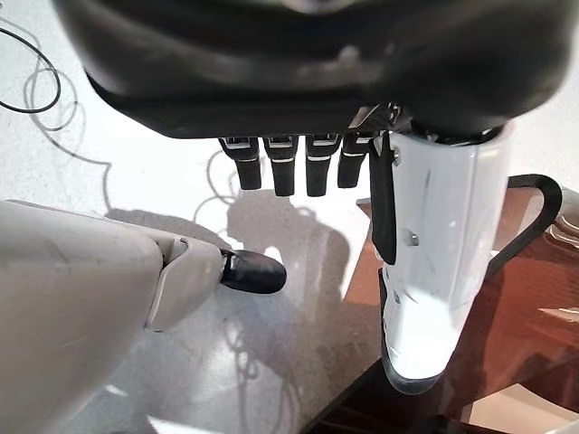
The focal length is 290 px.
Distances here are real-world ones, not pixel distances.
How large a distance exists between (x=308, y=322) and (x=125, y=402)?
28.0 centimetres

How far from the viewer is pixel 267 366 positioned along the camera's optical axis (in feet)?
1.47

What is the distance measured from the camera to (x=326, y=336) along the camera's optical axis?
0.48 m

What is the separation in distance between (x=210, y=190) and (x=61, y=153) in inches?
9.23

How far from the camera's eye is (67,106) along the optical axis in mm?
473

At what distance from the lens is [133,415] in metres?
0.40

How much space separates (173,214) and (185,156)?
103 mm

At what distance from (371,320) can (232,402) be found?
254 millimetres

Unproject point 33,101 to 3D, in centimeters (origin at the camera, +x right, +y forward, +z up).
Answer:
(-42.5, 46.5, 17.9)

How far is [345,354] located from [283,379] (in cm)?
10.8

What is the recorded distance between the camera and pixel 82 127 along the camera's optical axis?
47.1 cm

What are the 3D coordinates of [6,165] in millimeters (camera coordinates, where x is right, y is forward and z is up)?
(-445, 441, 72)

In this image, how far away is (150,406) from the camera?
402mm

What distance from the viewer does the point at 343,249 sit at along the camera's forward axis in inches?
20.48

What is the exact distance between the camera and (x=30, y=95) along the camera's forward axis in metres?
0.47

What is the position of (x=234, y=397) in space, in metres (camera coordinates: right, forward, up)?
(-0.092, 0.428, -0.273)

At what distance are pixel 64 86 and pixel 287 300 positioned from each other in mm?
511

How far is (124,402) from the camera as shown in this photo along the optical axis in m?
0.40
